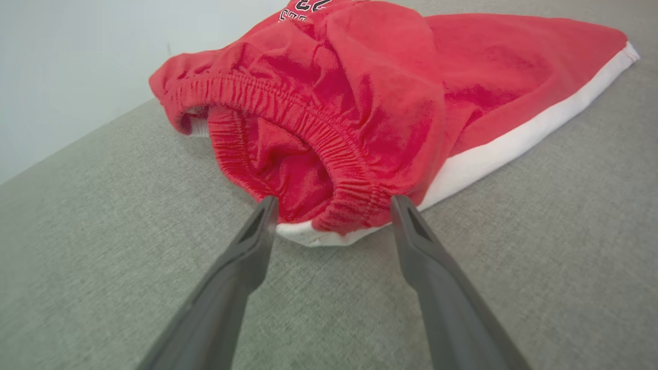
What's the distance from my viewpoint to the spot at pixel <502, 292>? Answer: 117 mm, roughly.
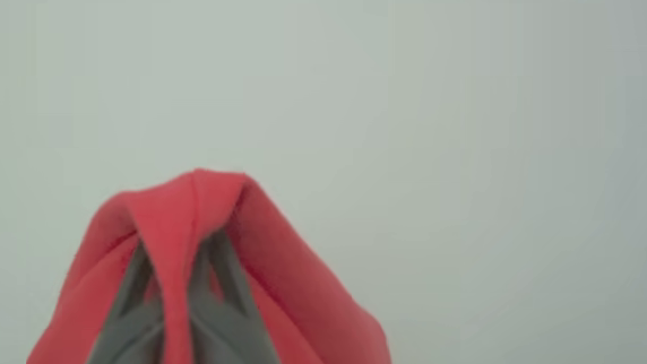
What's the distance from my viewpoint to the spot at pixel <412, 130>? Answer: 490 mm, roughly.
